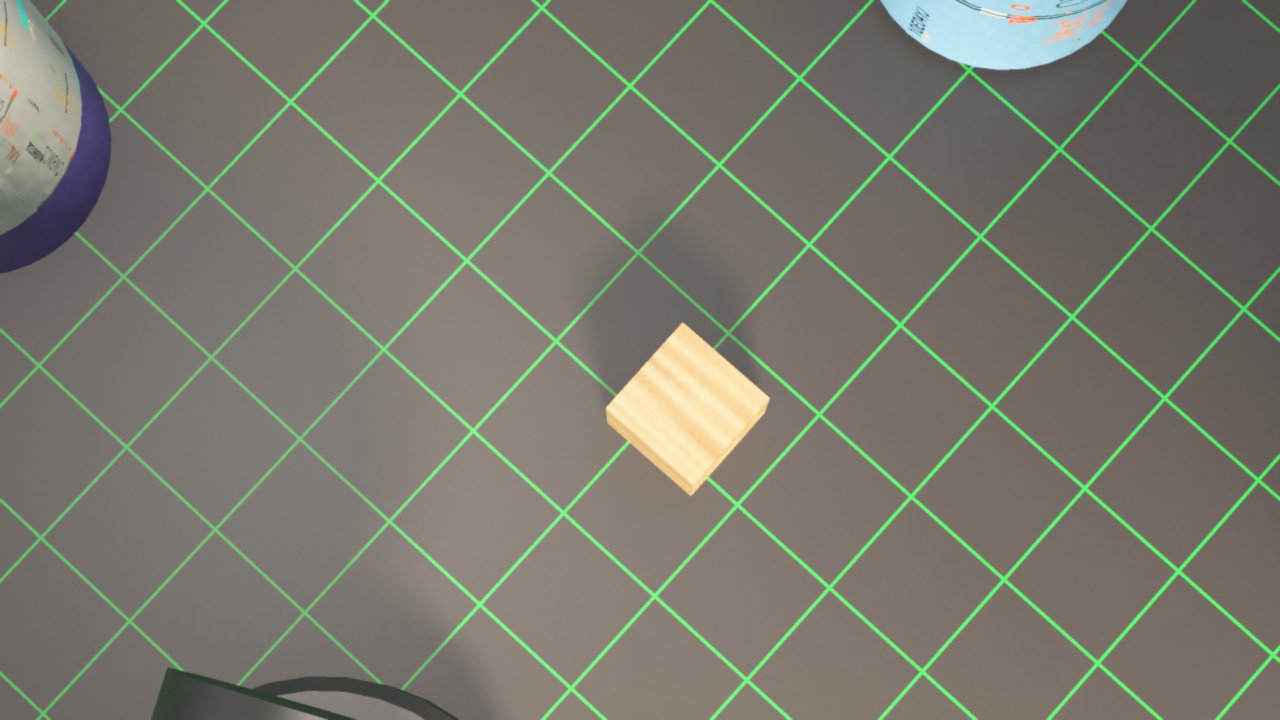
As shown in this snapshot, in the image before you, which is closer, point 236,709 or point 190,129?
point 236,709

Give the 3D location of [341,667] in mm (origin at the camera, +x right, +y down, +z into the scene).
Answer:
(-84, 87, 717)

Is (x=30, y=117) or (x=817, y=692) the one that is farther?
(x=817, y=692)

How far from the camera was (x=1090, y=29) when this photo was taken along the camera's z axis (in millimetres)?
717

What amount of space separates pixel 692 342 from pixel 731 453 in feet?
0.142

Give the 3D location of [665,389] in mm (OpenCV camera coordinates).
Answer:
(7, 8, 697)

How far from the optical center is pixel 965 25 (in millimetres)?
702

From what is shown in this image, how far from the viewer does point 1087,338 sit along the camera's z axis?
731mm

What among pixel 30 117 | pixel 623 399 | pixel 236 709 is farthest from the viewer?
pixel 623 399

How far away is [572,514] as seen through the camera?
723 mm

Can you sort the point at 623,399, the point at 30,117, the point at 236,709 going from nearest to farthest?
the point at 236,709 < the point at 30,117 < the point at 623,399

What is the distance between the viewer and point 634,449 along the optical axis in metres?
0.726

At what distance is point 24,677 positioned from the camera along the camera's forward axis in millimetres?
716

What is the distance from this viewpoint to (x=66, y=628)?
0.719m

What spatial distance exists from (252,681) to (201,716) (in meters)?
0.134

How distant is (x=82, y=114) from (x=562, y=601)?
190 millimetres

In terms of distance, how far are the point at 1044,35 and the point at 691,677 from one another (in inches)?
8.04

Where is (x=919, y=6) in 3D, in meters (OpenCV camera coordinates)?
(0.078, -0.099, 0.710)

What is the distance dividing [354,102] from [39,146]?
0.351ft

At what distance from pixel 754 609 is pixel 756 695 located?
0.079 feet

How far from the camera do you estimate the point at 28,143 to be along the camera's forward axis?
65.8 centimetres

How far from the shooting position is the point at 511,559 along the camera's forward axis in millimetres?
721

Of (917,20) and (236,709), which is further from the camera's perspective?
(917,20)
